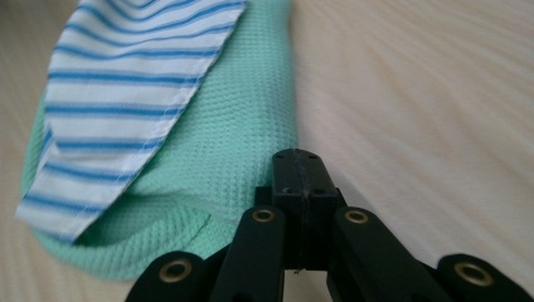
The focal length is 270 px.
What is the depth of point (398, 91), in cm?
13.1
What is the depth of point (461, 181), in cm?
11.0
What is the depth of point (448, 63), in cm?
13.3
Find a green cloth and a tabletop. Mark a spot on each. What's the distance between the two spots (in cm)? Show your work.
Green cloth: pixel (239, 145), depth ≈ 9.2 cm
Tabletop: pixel (427, 95), depth ≈ 12.8 cm
Offset across the image ≈ 8.8 cm
Depth offset = 12.8 - 9.2 = 3.6 cm
Total distance = √(offset across the image² + depth offset²) = √(8.8² + 3.6²) = 9.5 cm
